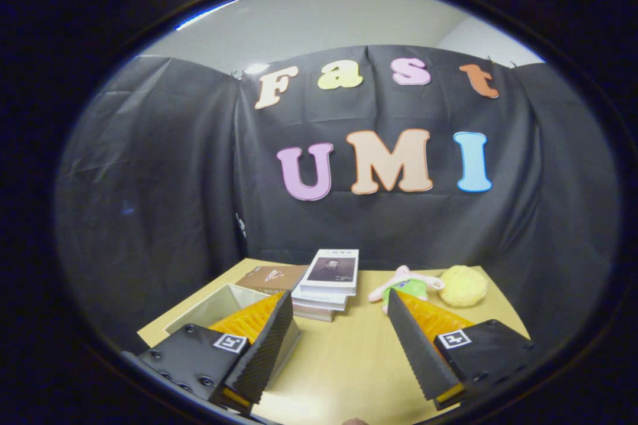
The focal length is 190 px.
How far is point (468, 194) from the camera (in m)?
0.74
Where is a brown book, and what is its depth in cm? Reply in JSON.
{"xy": [268, 279], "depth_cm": 62.8}
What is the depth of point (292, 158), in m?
0.94
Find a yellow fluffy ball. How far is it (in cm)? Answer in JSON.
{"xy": [465, 289], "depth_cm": 46.4}
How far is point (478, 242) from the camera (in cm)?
76.3
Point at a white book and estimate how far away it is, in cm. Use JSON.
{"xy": [333, 269], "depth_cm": 62.3}
